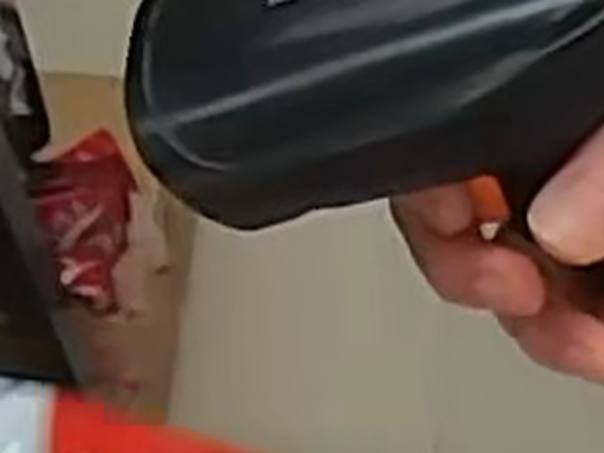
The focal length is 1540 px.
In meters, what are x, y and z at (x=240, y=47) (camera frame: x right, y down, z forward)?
(-0.011, -0.033, 0.280)

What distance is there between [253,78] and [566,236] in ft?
0.206

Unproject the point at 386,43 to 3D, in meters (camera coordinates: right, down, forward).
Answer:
(0.015, -0.032, 0.270)

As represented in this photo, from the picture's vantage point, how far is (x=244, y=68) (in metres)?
0.278

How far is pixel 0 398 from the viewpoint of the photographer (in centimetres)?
26.3

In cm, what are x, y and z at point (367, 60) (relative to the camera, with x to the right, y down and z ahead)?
(1.2, -2.9, 27.0)

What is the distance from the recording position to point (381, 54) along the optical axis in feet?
0.885

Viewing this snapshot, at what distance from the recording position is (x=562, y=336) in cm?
28.3

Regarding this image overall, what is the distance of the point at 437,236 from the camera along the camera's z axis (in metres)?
0.292

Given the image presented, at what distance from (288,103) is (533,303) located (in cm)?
5.8

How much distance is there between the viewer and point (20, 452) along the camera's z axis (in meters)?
0.257

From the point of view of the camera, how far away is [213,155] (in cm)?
27.2

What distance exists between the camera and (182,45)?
11.13 inches

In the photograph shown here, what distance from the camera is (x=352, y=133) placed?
0.268 metres
